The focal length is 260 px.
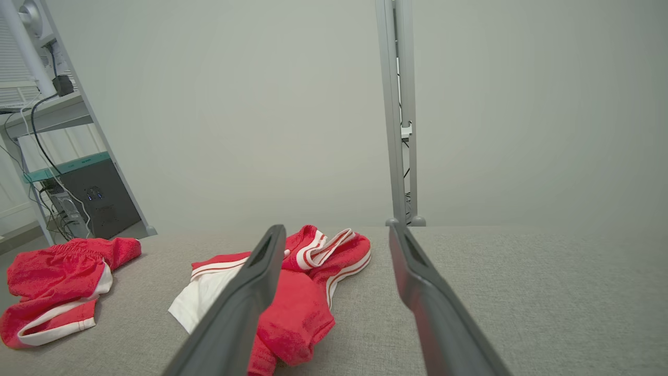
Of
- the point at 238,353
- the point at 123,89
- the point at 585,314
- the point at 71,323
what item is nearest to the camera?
the point at 238,353

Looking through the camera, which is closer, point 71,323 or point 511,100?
point 71,323

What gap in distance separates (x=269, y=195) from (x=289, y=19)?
47.3 centimetres

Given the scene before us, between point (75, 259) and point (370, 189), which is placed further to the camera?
point (370, 189)

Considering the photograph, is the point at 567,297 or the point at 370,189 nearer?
the point at 567,297

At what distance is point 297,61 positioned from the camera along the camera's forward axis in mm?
628

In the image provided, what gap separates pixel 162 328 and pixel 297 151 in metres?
0.51

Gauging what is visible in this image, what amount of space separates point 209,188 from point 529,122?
0.90m

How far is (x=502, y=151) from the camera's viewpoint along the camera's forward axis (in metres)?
0.59

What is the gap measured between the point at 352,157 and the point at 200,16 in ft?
1.73

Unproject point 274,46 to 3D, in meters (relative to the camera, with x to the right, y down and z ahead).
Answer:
(-0.142, -0.345, 0.627)

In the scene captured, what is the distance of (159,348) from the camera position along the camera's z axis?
10.44 inches

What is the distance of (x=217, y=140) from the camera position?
2.525 feet

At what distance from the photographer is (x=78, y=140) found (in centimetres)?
184.9

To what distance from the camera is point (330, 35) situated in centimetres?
58.9

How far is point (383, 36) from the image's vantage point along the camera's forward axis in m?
0.57

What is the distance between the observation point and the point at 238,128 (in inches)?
29.01

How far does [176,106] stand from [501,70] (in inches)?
33.41

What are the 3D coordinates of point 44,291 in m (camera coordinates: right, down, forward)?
(-0.404, 0.146, 0.340)

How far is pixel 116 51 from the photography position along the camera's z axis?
73.7cm

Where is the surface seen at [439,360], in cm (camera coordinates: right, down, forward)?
(2.6, 4.2, 6.2)

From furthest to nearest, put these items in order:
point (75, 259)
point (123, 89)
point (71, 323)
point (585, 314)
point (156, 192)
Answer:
point (156, 192)
point (123, 89)
point (75, 259)
point (71, 323)
point (585, 314)

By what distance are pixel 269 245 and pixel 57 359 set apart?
0.38m
